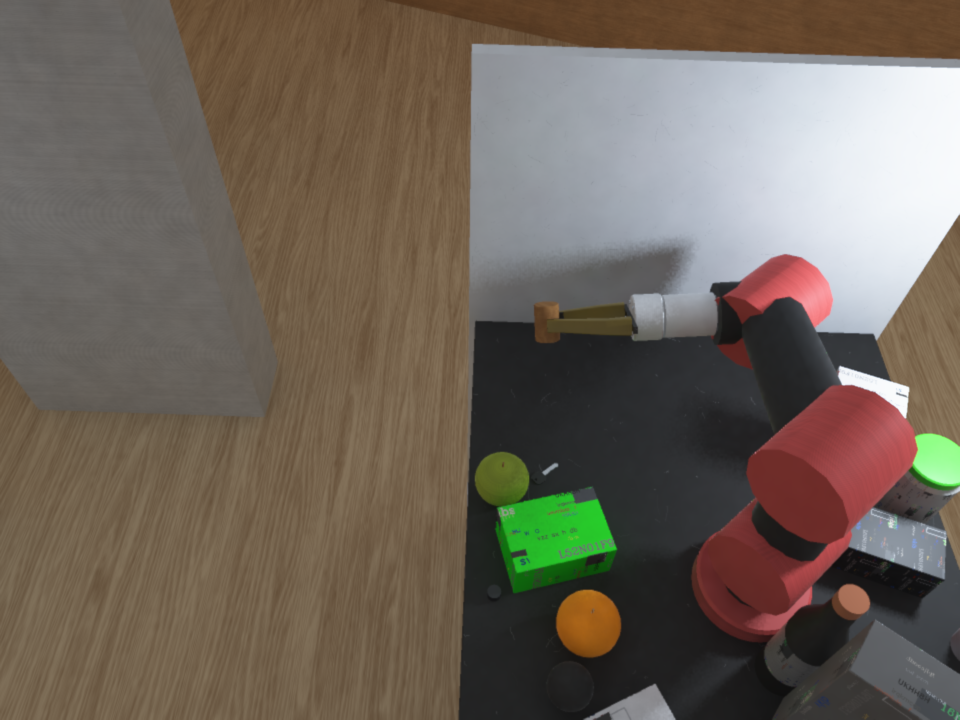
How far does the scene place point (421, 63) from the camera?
10.265ft

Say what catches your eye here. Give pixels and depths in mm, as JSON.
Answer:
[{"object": "jar", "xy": [925, 481], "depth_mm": 987}, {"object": "cylinder", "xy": [541, 321], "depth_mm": 1055}]

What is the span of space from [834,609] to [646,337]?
40.2 centimetres

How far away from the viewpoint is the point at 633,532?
106.8cm

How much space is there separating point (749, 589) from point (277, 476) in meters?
1.347

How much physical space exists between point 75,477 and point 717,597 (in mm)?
1634

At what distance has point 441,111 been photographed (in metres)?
2.935

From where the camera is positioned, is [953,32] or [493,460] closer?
[493,460]

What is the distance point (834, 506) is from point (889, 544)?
1.153 ft

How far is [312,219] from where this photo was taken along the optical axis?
256.1cm

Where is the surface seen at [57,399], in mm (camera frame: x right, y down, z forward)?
(-1093, 102, 2043)

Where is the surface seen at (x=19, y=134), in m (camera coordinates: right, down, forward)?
(-0.811, -0.397, 1.391)

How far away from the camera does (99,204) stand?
1.514 metres

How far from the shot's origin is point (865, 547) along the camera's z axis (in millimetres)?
994

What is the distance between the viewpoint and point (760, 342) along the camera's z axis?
93.7 cm

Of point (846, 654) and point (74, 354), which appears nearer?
point (846, 654)

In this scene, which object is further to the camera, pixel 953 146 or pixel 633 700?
pixel 953 146

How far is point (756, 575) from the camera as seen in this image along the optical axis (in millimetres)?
881
